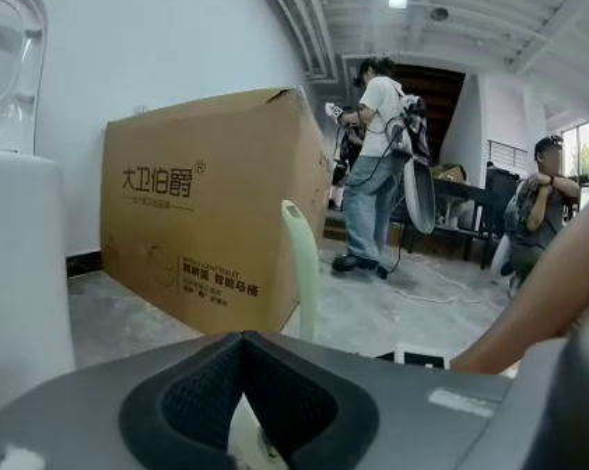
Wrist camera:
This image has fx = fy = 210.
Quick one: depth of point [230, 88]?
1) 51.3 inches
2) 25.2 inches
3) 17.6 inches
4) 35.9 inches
1
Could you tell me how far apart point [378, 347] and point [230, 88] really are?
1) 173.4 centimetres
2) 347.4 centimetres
1
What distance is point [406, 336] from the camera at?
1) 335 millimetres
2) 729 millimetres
2
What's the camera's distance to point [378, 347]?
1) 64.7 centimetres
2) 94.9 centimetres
1
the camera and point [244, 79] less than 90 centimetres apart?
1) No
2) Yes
1
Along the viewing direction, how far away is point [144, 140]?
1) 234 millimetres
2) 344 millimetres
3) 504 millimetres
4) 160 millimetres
3
